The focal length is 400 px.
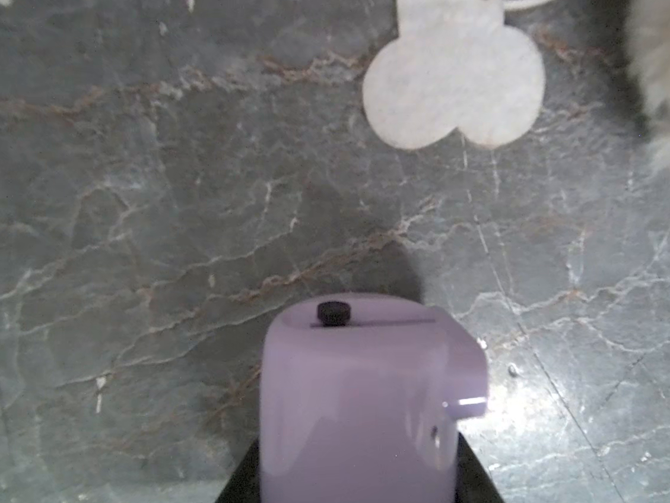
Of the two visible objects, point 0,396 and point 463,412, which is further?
point 0,396

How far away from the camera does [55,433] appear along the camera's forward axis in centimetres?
9.9

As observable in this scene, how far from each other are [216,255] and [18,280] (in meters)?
0.043

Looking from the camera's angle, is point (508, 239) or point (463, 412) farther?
point (508, 239)

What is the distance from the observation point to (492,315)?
0.093 metres

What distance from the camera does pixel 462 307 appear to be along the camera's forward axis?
93 mm

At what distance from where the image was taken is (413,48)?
7.8cm

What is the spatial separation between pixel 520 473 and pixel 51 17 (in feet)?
0.472

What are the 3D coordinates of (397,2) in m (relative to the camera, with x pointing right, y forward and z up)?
(0.013, 0.077, 0.046)

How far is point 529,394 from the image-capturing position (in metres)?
0.099

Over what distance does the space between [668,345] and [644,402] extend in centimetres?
1.6

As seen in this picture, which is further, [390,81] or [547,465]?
[547,465]

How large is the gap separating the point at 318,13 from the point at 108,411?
96 millimetres

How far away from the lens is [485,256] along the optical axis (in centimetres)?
9.0

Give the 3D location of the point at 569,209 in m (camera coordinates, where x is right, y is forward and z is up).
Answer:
(0.054, 0.088, 0.009)

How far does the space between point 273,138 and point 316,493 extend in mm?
62

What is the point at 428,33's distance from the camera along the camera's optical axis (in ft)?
0.254

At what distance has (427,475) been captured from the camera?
0.064m

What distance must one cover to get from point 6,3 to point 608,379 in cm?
15.3

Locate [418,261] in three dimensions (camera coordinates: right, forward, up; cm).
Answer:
(1.9, 9.0, -0.2)

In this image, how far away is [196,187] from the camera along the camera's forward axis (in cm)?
8.6
